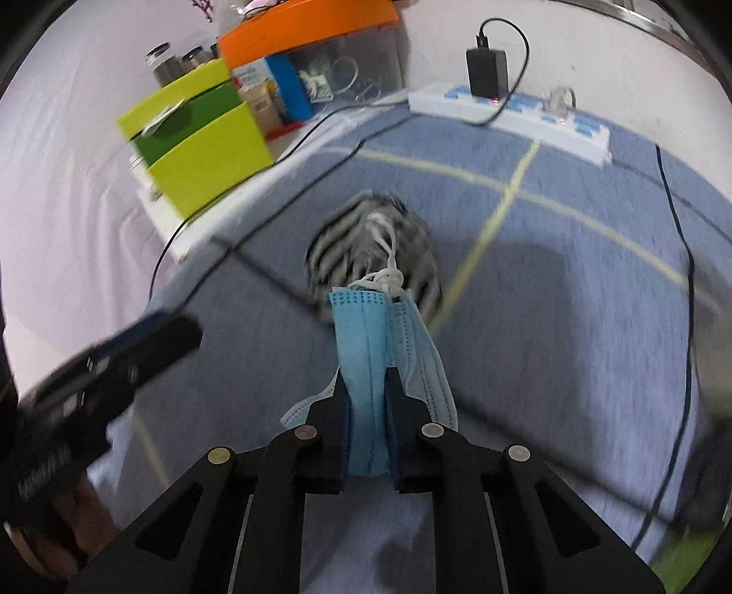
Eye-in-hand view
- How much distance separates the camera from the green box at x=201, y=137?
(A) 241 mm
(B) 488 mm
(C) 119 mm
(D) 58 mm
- A
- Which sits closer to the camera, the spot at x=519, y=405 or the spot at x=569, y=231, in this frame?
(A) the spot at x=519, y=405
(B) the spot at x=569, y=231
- A
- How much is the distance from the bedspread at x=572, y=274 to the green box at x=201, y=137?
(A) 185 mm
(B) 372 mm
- B
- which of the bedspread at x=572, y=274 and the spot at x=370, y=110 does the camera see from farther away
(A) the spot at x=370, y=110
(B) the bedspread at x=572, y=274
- A
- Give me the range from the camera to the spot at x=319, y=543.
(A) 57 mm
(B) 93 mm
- B
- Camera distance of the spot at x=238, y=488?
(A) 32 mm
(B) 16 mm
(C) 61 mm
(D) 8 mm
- C
